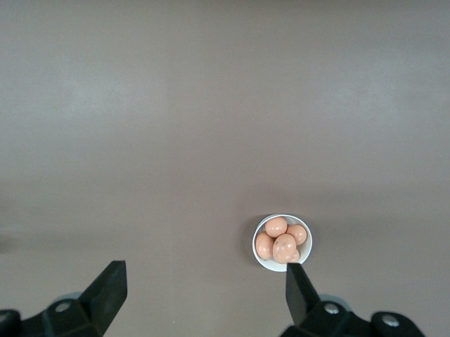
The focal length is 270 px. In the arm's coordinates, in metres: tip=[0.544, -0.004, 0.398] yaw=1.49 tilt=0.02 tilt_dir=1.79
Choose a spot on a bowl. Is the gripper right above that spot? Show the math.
Bowl: at (305, 247)
Going straight down, the gripper lands at: (216, 177)
Gap right in the picture ≈ 0.180 m
Gap up in the picture ≈ -0.143 m
Picture right, in the arm's axes = (cos(yaw), sin(yaw)) = (cos(1.49), sin(1.49)) = (0.081, 0.997)
Picture up, in the arm's axes = (-sin(yaw), cos(yaw)) = (-0.997, 0.081)
Move = gap right · picture right + gap up · picture up = 0.180 · (0.081, 0.997) + (-0.143) · (-0.997, 0.081) = (0.157, 0.168) m
Target = tip + move = (0.544, -0.004) + (0.157, 0.168) = (0.701, 0.164) m
Length of the move = √(0.157² + 0.168²) = 0.230 m
Lined up (within 0.02 m)? 0.230 ≥ 0.02, so no
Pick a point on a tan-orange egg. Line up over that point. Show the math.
Tan-orange egg: at (297, 231)
Going straight down, the gripper lands at: (216, 177)
Gap right in the picture ≈ 0.161 m
Gap up in the picture ≈ -0.105 m
Picture right, in the arm's axes = (cos(yaw), sin(yaw)) = (cos(1.49), sin(1.49)) = (0.081, 0.997)
Picture up, in the arm's axes = (-sin(yaw), cos(yaw)) = (-0.997, 0.081)
Move = gap right · picture right + gap up · picture up = 0.161 · (0.081, 0.997) + (-0.105) · (-0.997, 0.081) = (0.118, 0.152) m
Target = tip + move = (0.544, -0.004) + (0.118, 0.152) = (0.662, 0.148) m
Length of the move = √(0.118² + 0.152²) = 0.192 m
Lined up before moving (within 0.02 m)? 0.192 ≥ 0.02, so no
